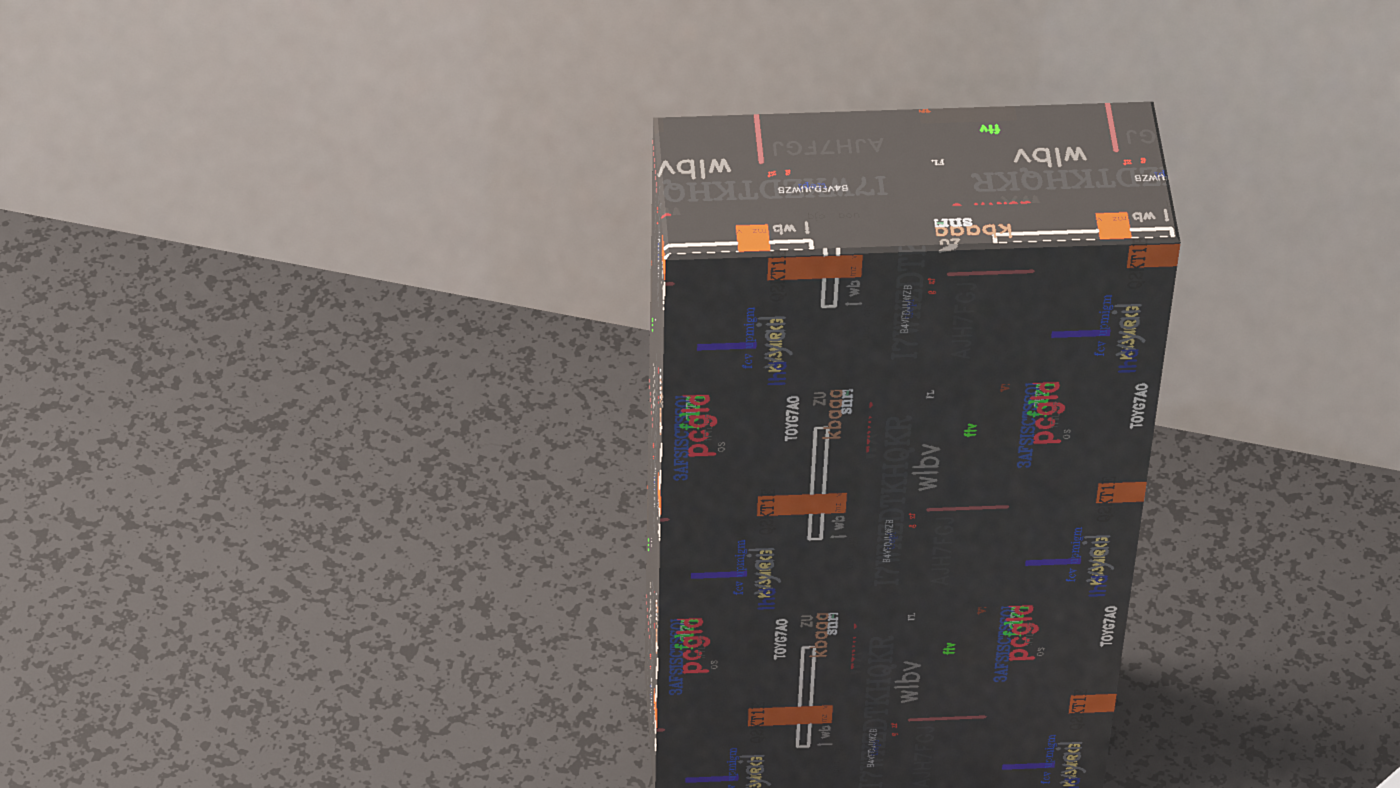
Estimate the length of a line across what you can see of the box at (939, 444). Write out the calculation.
Real size ≈ 9.6 cm
Edge pixels: (648, 444), (1151, 444)
Size in the image = 1151 - 648 = 503 px
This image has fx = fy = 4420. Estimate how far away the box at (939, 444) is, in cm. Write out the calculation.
Depth = focal length × real size / size in the image = 4420 × 9.6 / 503 = 84.4 cm
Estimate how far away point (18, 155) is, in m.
1.019
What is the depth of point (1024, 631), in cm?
88.4
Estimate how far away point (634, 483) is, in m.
0.981
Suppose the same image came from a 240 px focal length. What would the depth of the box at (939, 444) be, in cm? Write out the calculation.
Depth = focal length × real size / size in the image = 240 × 9.6 / 503 = 4.6 cm
